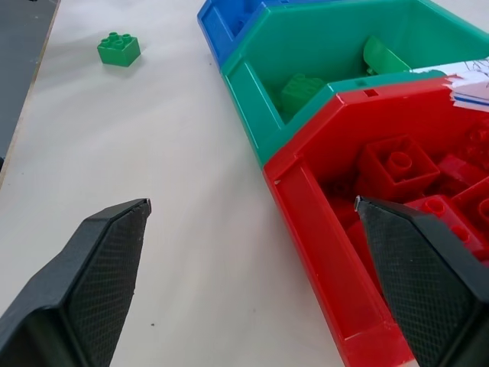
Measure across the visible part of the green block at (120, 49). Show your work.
Real size: about 4.2 cm
Edge pixels: (98, 46), (139, 52)
Size in pixels = sqrt((139 - 98)^2 + (52 - 46)^2) = 41 px
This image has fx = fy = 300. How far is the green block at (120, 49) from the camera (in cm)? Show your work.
Depth = focal length * real size / size in pixels = 300 * 4.2 / 41 = 30.7 cm
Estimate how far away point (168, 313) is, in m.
0.166
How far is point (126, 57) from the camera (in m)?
0.315
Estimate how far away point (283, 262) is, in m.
0.187
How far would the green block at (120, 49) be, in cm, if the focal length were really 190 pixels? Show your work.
Depth = focal length * real size / size in pixels = 190 * 4.2 / 41 = 19.5 cm
